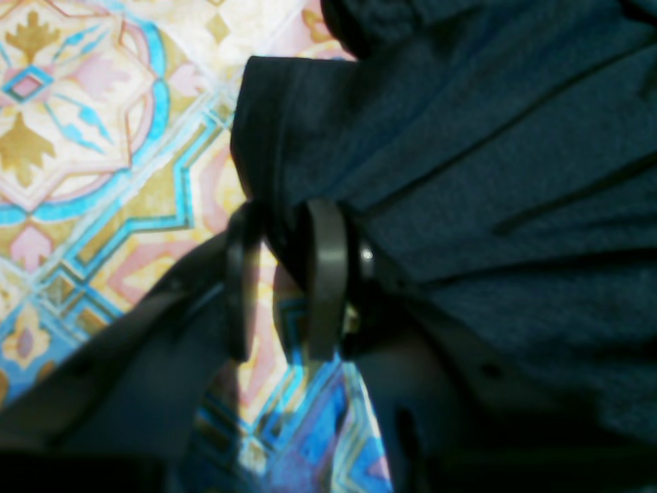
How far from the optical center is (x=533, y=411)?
56mm

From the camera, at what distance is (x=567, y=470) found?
1.72 inches

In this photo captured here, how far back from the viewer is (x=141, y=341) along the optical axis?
6.2cm

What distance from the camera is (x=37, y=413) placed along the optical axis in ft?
0.155

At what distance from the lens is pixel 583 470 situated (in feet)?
0.144

